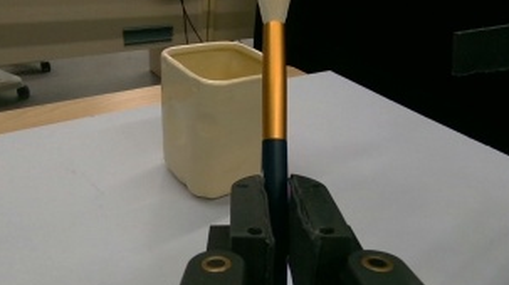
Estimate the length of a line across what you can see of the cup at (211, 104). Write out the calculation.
Real span ≈ 13.3 cm
Endpoints: (211, 42), (211, 196)
Span in pixels = 196 − 42 = 154 px
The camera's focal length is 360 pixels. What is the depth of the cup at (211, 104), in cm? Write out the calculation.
Depth = focal length × real span / span in pixels = 360 × 13.3 / 154 = 31.1 cm
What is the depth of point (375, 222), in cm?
31.6
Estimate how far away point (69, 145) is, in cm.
36.5
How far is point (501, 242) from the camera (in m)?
0.31
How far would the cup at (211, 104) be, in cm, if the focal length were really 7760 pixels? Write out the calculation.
Depth = focal length × real span / span in pixels = 7760 × 13.3 / 154 = 670.2 cm
